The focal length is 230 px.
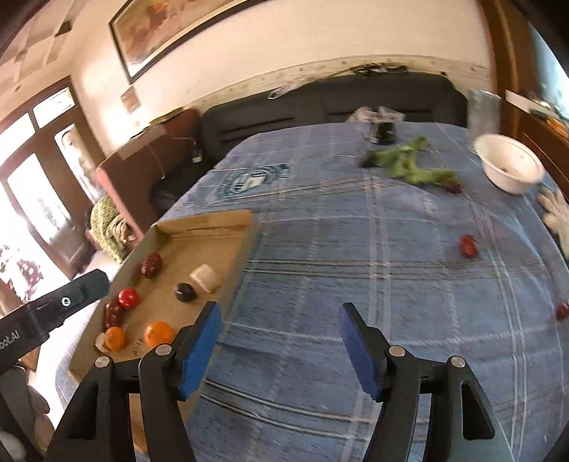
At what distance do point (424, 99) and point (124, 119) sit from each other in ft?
9.68

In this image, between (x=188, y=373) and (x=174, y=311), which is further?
(x=174, y=311)

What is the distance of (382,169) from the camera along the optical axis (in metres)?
0.36

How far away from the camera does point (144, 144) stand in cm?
126.1

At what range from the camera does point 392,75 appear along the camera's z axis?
94.7 cm

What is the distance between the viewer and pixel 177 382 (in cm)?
5.6

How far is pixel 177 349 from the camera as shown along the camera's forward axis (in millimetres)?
71

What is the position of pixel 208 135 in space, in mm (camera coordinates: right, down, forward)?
(-564, -733, 1524)

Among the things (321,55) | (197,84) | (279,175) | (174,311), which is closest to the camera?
(174,311)

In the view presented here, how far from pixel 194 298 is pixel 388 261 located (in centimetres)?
22.6

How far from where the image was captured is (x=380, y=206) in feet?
0.94

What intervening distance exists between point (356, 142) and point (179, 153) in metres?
1.46

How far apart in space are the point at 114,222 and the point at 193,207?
1721mm

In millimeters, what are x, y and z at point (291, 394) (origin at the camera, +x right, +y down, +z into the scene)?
(6, 131, 146)

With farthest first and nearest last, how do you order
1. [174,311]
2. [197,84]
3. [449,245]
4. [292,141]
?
[197,84] → [292,141] → [174,311] → [449,245]

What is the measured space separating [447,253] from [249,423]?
0.26m

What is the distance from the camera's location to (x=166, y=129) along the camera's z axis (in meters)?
1.40

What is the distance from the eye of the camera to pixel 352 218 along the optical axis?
28.3 cm

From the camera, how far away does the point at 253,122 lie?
136.8 cm

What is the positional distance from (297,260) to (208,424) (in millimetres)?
199

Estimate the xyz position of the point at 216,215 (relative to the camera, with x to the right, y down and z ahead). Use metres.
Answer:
(-0.097, -0.023, 0.311)

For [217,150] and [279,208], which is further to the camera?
[217,150]

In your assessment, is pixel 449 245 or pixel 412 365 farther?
pixel 449 245
